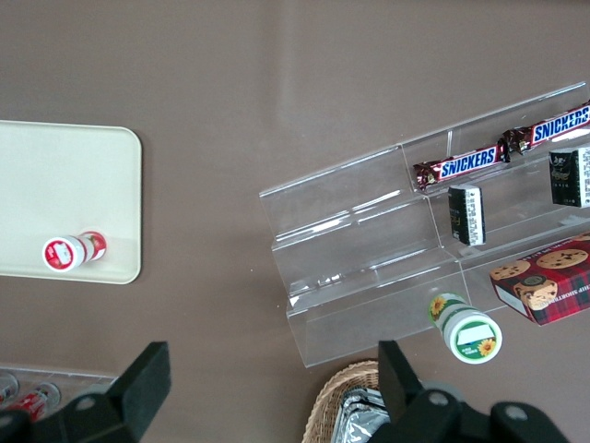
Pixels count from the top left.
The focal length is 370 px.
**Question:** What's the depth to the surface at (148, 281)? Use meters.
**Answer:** 0.618 meters.

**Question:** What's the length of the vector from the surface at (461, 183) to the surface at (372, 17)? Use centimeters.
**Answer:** 27.6 centimeters.

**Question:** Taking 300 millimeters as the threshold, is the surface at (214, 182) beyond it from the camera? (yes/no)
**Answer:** Yes.

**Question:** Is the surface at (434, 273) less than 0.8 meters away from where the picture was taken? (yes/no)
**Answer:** Yes.

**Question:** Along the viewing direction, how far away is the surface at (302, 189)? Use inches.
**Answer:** 22.8 inches.

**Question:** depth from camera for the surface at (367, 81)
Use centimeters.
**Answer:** 55.6 centimeters.

